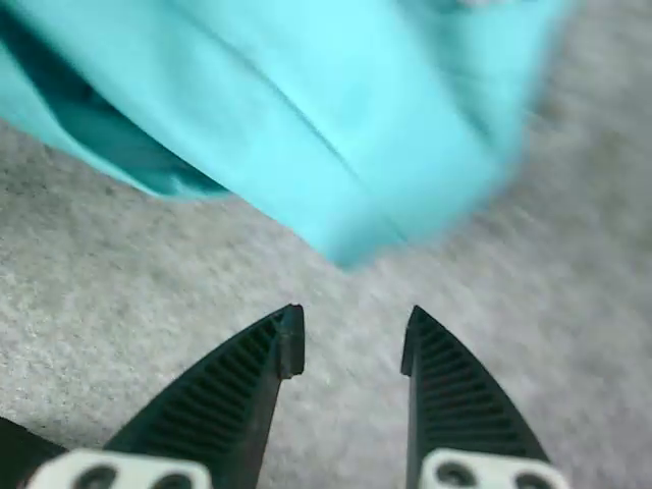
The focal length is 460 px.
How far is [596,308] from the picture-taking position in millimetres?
175

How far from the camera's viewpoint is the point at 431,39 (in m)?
0.13

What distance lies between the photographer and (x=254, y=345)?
113 millimetres

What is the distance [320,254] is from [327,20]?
77mm

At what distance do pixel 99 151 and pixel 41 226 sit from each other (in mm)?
49

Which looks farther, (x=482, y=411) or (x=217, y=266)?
(x=217, y=266)

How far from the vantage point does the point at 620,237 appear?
6.28 inches

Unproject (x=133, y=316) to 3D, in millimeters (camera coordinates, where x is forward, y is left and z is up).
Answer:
(189, 83, -29)

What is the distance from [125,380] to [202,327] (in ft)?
0.17

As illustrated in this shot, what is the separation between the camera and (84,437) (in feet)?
0.76

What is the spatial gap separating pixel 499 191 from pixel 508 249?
23 mm

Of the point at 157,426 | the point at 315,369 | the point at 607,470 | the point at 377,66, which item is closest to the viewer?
the point at 157,426

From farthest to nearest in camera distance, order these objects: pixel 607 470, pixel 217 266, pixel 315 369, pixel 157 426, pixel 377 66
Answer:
1. pixel 607 470
2. pixel 315 369
3. pixel 217 266
4. pixel 377 66
5. pixel 157 426

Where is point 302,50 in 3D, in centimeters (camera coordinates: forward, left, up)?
(13.1, 1.0, 5.5)

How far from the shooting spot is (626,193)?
151mm

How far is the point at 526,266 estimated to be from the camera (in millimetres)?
167

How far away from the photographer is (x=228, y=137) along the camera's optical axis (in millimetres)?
143

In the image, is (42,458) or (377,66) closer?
(377,66)

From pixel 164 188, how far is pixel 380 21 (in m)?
0.09

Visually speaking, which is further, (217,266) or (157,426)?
(217,266)

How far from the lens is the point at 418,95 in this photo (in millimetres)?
134

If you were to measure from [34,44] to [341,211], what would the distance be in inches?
4.01

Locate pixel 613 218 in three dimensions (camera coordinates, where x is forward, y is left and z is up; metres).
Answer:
(0.156, -0.094, 0.009)
